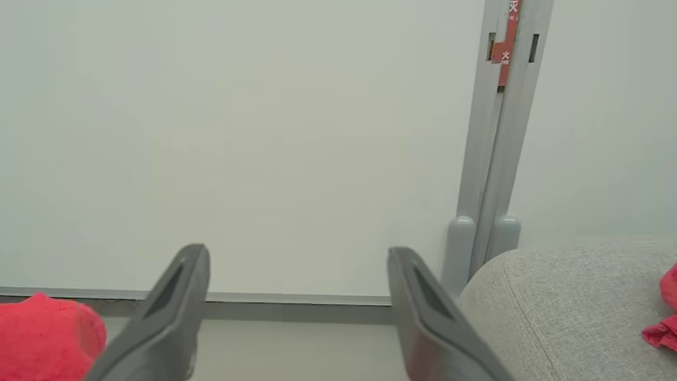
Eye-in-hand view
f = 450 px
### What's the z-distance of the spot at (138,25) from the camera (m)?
0.604 meters.

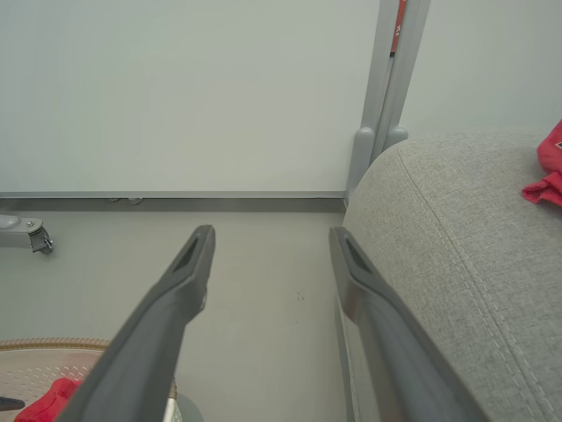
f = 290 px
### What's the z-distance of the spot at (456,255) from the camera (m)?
0.209 meters.

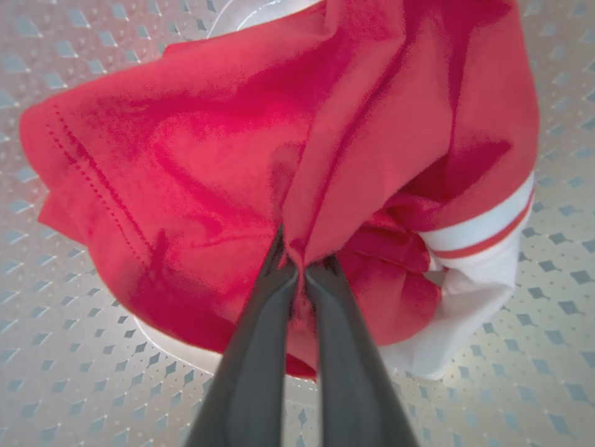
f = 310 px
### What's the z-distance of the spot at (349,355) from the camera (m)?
0.063 meters.

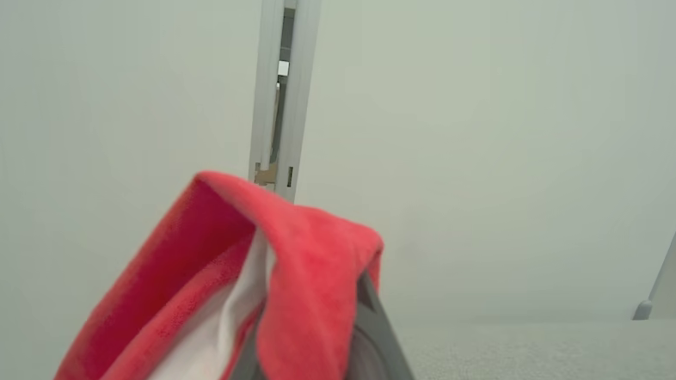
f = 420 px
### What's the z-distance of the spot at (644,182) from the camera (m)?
0.952 meters.

